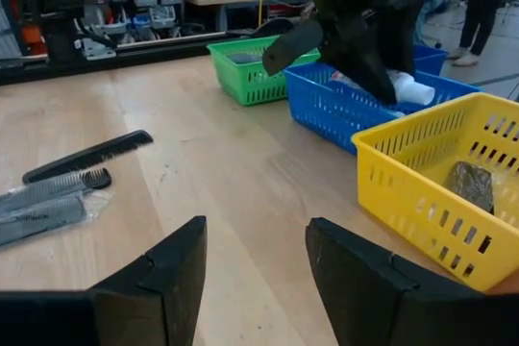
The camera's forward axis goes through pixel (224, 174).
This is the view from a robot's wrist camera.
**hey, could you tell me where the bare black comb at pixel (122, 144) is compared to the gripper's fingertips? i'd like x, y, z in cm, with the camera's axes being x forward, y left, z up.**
(22.2, 11.6, 5.2)

